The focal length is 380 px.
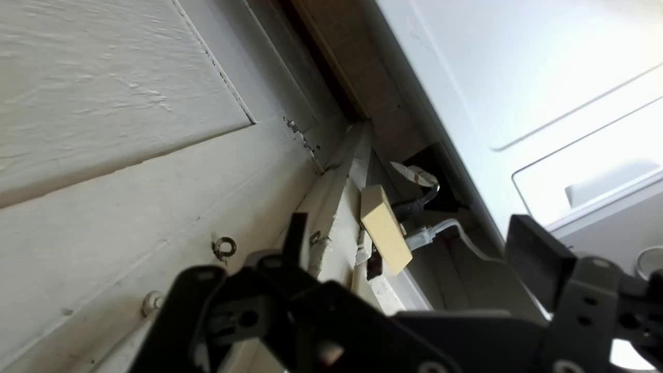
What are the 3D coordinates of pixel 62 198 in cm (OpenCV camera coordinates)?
(-13.0, 0.5, 18.2)

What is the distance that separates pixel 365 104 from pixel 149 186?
4.273 ft

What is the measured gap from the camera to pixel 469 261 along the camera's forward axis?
1.31m

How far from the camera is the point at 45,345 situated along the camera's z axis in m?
0.15

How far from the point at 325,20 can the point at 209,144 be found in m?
1.24

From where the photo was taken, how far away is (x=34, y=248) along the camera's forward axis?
16.0 cm

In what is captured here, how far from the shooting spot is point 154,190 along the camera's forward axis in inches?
9.68

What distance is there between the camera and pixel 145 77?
318 mm

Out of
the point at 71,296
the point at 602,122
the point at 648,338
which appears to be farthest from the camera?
the point at 602,122

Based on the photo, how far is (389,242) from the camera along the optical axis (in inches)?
18.06

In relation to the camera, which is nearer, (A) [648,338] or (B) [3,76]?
(A) [648,338]

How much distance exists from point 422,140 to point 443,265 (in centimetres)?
49.6

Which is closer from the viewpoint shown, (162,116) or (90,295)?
(90,295)

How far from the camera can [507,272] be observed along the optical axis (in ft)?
3.86

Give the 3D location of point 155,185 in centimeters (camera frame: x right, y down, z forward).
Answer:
(-11.8, -0.2, 25.0)

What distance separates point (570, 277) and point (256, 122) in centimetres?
44.2

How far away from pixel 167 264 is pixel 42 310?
0.256 ft

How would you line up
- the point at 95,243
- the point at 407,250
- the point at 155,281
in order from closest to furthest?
the point at 95,243
the point at 155,281
the point at 407,250

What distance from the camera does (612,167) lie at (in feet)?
1.71

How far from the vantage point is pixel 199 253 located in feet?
0.86

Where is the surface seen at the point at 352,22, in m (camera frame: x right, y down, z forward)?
(0.068, -0.619, 1.421)

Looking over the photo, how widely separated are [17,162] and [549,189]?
1.888 feet

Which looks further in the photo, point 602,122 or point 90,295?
point 602,122
